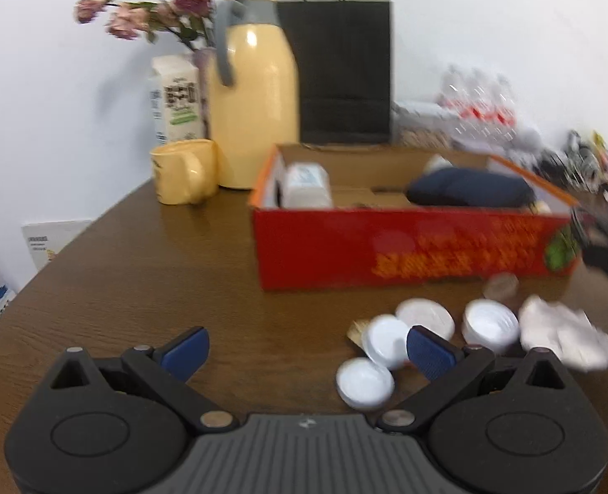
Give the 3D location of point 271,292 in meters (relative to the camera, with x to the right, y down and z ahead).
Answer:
(-0.025, 0.036, 0.243)

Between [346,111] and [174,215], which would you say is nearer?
[174,215]

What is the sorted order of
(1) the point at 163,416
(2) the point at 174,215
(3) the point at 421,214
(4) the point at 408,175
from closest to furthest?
(1) the point at 163,416, (3) the point at 421,214, (2) the point at 174,215, (4) the point at 408,175

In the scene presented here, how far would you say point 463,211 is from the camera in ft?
0.668

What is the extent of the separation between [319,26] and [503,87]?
43.8 cm

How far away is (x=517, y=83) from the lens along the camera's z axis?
1.786 feet

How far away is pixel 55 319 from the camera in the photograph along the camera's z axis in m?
0.206

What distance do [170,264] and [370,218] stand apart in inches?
7.60

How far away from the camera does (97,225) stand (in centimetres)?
37.4

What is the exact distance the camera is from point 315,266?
0.228 meters

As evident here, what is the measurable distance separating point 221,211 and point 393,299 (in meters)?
0.251

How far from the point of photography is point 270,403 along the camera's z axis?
155 millimetres

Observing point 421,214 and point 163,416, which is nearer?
point 163,416

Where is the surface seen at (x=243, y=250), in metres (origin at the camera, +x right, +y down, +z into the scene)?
(-0.060, 0.003, 0.301)

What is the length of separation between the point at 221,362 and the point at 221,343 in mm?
17

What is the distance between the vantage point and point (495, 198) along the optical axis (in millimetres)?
215

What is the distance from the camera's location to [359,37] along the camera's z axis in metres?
0.457

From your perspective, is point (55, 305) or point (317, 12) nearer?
point (55, 305)

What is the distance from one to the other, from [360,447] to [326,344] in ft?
0.481

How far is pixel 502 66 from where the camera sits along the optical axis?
53.0 cm

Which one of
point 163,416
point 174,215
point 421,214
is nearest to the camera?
point 163,416

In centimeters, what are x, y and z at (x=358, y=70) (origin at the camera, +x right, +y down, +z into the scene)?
(9.6, -31.8, 48.8)

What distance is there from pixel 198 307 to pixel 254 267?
0.067 metres
